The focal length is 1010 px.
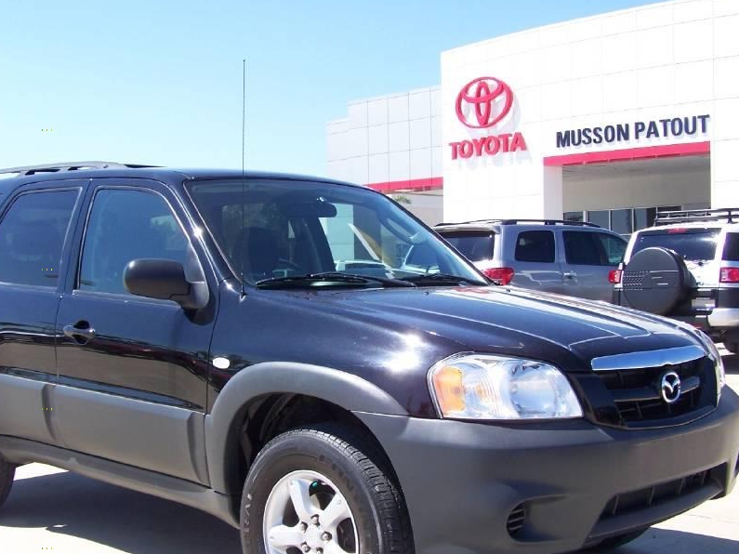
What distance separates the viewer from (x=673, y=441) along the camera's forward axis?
368cm

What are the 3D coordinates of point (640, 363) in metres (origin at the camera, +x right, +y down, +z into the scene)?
(0.98, 0.32, 3.72)

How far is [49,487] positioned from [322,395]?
11.3ft

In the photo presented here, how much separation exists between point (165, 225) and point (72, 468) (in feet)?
4.20

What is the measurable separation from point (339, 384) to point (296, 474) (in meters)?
0.41

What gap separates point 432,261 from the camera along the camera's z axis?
5.09 metres

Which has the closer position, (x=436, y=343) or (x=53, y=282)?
(x=436, y=343)

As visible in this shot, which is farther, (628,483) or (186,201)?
(186,201)

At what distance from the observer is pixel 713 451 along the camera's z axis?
390cm

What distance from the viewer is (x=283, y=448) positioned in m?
3.74

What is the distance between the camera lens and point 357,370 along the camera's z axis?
3.60m

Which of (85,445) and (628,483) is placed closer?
(628,483)

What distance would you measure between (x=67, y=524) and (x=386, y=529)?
2728 mm

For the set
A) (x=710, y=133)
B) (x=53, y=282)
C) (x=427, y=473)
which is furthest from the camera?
(x=710, y=133)

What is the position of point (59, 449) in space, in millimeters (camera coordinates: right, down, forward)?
(-1509, 838, 4859)

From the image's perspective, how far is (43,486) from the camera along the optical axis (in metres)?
6.41

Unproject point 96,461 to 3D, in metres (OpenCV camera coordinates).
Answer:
(-1.27, 0.86, 4.65)

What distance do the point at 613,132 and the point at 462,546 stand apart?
1022 inches

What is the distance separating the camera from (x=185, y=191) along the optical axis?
4572 millimetres

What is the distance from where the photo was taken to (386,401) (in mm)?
3488

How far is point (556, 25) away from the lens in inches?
1140

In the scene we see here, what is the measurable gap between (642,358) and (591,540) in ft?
2.31

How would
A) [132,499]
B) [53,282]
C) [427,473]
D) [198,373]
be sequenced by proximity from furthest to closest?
[132,499] → [53,282] → [198,373] → [427,473]
